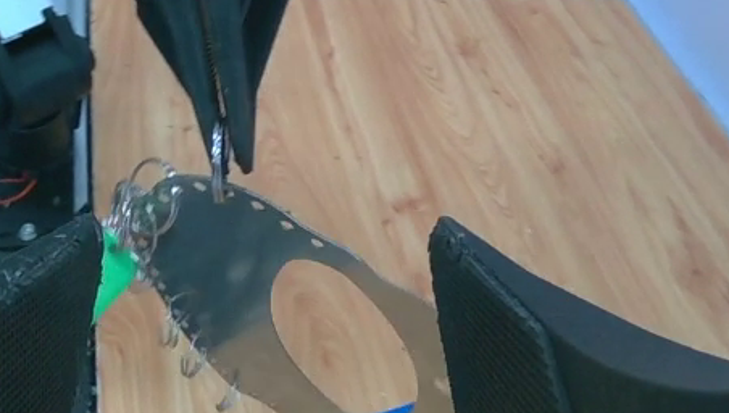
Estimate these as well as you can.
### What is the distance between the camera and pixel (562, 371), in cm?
7.7 cm

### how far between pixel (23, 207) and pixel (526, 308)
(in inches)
21.5 in

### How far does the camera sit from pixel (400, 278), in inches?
24.1 in

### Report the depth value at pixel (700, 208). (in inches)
29.8 in

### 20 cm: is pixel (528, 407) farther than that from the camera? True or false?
false

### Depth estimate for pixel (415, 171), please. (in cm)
69.1 cm

